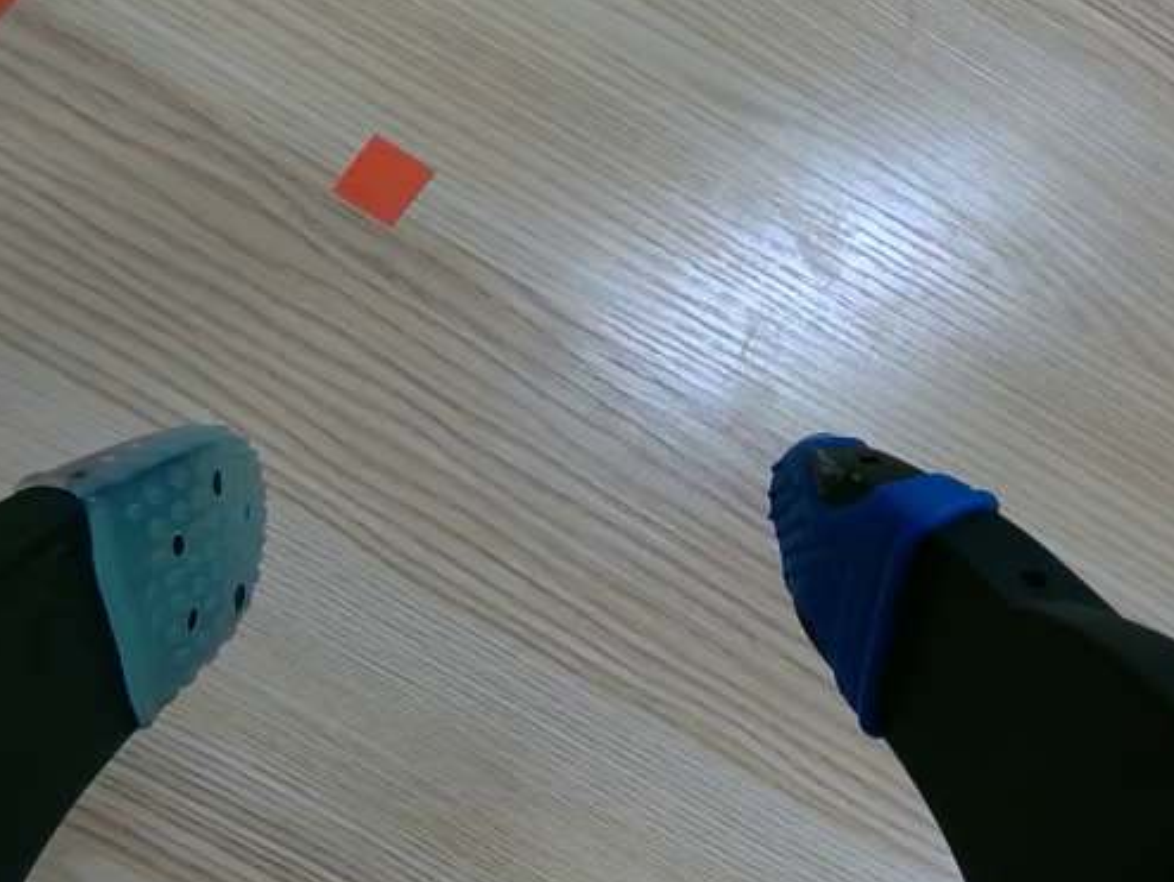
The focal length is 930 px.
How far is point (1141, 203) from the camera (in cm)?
29.1
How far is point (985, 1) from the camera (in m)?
0.298
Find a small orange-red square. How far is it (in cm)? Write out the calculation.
Pixel: (386, 179)
Edge pixels: (354, 161), (413, 201)
Size in the image = sqrt((413 - 354)^2 + (201 - 161)^2) = 71 px
Actual size ≈ 1.9 cm
Distance = focal length * actual size / size in the image = 930 * 1.9 / 71 = 24.9 cm
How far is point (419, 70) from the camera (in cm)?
26.1
